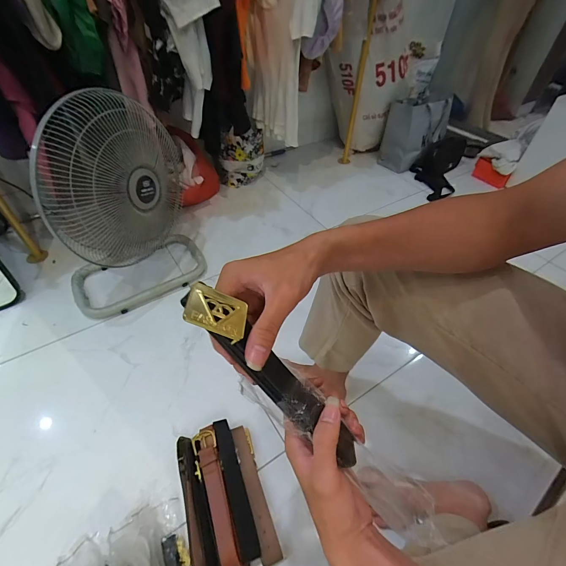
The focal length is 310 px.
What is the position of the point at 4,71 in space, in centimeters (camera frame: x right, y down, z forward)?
(-63.3, -48.0, 69.8)

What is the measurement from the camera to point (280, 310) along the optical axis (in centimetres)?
25.6

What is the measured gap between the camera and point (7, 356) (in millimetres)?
864

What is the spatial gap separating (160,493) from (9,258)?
1.008 m

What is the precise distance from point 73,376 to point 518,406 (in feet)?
3.155

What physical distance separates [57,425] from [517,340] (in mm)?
933

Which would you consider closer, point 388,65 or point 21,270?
point 21,270

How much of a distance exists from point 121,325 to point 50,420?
0.943 ft

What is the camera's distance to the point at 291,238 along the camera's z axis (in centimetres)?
120.5

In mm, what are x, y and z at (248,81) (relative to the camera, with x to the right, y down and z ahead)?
(-129, -756, 1156)

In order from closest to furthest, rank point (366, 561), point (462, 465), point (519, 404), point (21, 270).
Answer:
point (366, 561) < point (519, 404) < point (462, 465) < point (21, 270)

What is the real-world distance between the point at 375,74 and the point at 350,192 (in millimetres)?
493

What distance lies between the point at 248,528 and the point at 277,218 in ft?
3.384

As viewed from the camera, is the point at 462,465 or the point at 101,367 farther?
the point at 101,367

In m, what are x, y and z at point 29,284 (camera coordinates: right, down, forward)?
(-0.859, 0.005, 1.044)

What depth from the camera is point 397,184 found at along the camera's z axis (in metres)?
1.486

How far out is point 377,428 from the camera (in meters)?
0.734

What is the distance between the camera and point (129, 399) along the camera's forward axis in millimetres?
792

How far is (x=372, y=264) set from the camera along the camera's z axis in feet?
1.108

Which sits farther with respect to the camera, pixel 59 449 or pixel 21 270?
pixel 21 270

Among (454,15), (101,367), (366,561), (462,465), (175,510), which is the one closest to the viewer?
(366,561)

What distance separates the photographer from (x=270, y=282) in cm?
27.2

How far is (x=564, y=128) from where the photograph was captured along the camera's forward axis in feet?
4.089
